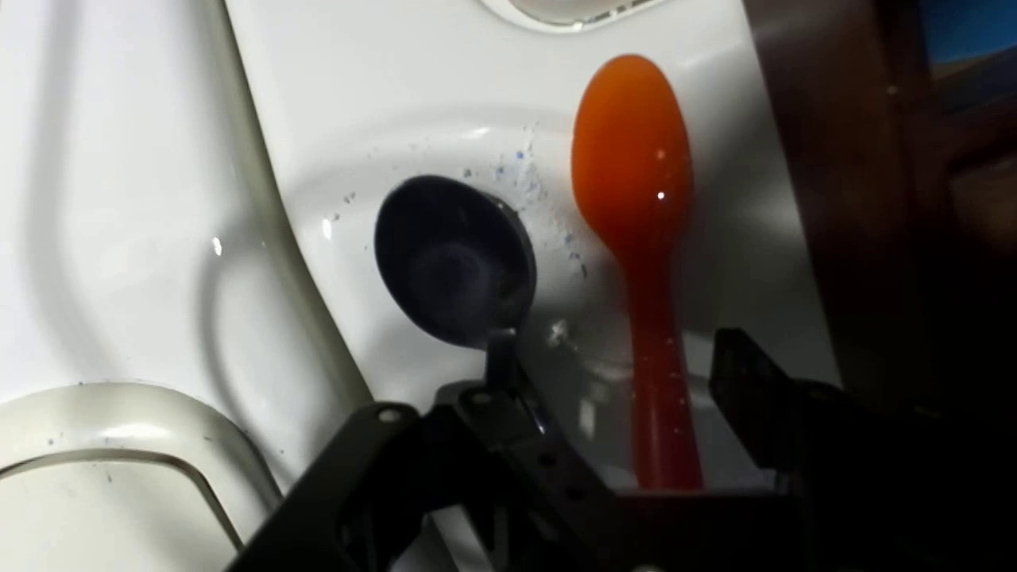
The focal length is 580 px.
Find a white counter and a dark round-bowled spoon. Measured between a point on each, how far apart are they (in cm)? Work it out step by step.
White counter: at (357, 72), depth: about 16.8 cm
Dark round-bowled spoon: at (453, 262), depth: about 15.5 cm
Gap in the image plane: about 6.3 cm
Depth gap = 16.8 - 15.5 = 1.3 cm
Straight-line distance = sqrt(gap in the image plane^2 + depth gap^2) = sqrt(6.3^2 + 1.3^2) = 6.4 cm
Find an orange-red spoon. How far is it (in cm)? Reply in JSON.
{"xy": [632, 151], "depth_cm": 14.9}
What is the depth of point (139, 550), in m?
0.17
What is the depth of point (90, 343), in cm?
16.4
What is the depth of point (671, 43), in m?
0.16
